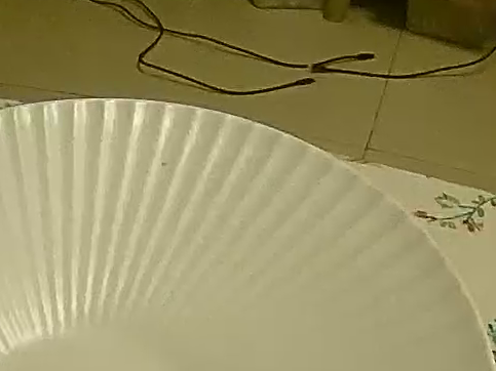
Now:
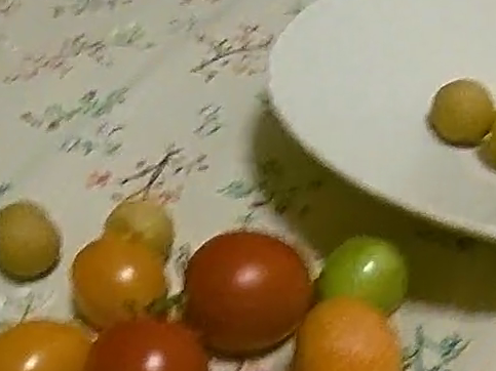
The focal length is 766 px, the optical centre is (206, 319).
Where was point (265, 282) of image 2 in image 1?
out of view
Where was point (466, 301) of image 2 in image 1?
out of view
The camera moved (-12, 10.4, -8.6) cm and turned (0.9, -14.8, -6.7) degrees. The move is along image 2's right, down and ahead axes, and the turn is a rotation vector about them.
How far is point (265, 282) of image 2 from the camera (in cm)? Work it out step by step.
Same point in image 1: out of view, so can't triangulate
Estimated depth ≈ 22.8 cm
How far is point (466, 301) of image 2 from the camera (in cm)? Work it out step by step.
Same point in image 1: out of view, so can't triangulate
Estimated depth ≈ 24.4 cm
